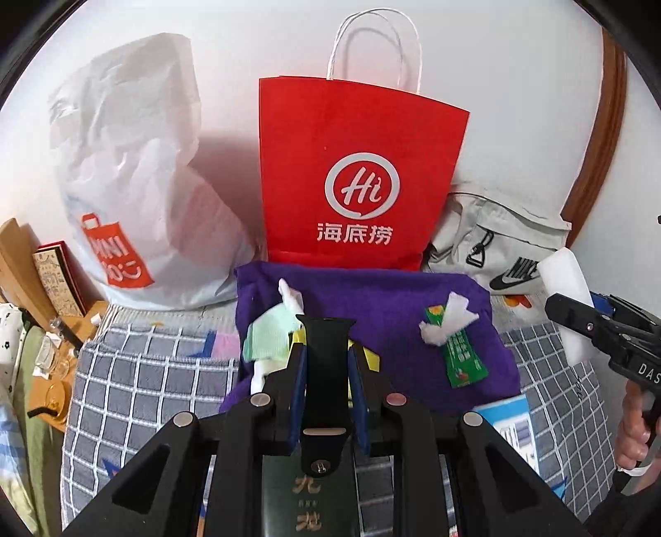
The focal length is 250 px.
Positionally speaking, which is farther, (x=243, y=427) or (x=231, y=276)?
(x=231, y=276)

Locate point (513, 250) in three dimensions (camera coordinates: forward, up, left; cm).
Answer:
(32.8, 6.0, -30.4)

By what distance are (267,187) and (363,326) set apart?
0.680ft

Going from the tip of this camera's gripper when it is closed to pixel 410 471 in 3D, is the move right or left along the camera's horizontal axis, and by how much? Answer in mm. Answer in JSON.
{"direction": "right", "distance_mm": 20}

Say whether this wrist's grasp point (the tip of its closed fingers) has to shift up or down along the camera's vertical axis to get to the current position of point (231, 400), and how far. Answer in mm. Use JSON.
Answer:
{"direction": "down", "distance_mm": 72}

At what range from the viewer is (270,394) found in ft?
0.257

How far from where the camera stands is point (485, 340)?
0.989 ft

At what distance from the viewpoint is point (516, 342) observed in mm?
327

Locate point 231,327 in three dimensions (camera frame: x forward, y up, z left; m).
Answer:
(0.307, -0.051, 0.121)

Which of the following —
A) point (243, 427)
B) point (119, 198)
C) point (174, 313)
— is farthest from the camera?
point (174, 313)

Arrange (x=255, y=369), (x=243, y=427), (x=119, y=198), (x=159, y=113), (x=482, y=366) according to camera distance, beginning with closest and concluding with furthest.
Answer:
(x=243, y=427) < (x=159, y=113) < (x=119, y=198) < (x=255, y=369) < (x=482, y=366)

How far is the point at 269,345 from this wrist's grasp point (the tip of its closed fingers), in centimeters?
13.2

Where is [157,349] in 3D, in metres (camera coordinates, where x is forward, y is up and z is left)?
(0.264, -0.079, 0.214)

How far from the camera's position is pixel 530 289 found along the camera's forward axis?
391 millimetres

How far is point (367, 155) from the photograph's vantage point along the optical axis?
23.9cm

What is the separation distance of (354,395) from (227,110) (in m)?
0.373

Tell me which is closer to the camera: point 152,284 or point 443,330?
point 152,284

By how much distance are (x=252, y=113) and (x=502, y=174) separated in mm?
458

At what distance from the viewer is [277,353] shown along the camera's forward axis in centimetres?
24.2

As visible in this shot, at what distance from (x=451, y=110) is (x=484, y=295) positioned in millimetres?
266

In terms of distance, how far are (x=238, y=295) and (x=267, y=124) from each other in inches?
7.97

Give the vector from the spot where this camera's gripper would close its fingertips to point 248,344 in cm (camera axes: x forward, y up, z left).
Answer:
(11.1, -2.2, 7.8)

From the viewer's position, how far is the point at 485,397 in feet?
0.812

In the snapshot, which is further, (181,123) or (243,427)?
(181,123)

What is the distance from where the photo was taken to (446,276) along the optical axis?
0.362 meters

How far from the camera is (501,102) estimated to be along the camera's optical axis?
0.267 meters

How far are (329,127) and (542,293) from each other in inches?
22.55
